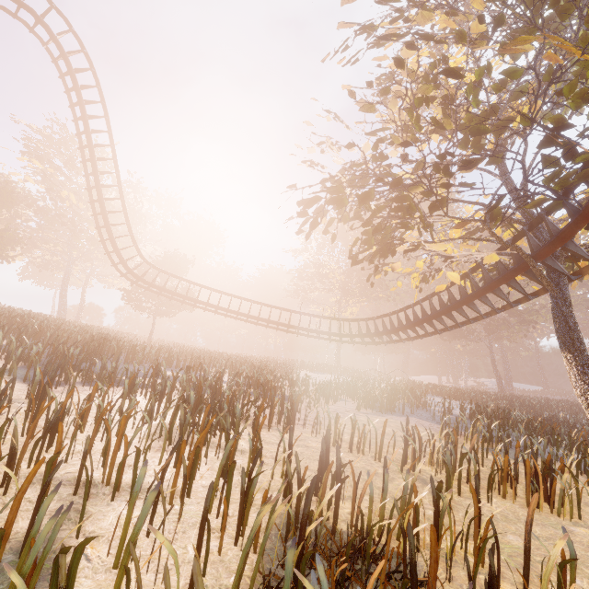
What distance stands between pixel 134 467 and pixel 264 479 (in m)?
2.55

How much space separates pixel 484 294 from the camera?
41.0ft

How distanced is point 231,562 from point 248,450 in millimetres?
3610

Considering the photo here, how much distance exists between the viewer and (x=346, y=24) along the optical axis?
8508 millimetres

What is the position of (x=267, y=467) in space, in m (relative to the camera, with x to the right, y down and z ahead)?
(-0.57, 3.65, 6.20)

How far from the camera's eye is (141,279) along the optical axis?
22281 mm

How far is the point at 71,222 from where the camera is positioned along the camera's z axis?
34.5 metres

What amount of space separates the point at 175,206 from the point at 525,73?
68.1 m

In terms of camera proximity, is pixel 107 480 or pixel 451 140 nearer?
pixel 107 480

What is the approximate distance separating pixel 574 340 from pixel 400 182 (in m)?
7.19

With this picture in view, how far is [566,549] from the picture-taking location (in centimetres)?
494

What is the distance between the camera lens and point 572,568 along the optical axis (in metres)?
3.61

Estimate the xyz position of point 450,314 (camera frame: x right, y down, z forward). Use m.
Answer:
(8.28, 1.05, 15.63)

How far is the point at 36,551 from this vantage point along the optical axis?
7.24 ft

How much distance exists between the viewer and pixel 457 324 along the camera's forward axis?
15.5m

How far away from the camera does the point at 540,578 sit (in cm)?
376

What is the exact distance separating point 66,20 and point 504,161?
87.1 ft

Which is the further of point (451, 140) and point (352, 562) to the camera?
point (451, 140)

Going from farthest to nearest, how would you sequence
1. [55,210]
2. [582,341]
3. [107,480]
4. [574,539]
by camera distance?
[55,210]
[582,341]
[574,539]
[107,480]

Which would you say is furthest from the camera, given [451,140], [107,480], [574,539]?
[451,140]

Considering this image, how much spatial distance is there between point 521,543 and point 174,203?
7499 centimetres

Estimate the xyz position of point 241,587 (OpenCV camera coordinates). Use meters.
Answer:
(-0.56, 3.10, 3.12)

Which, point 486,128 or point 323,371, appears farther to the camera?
point 323,371
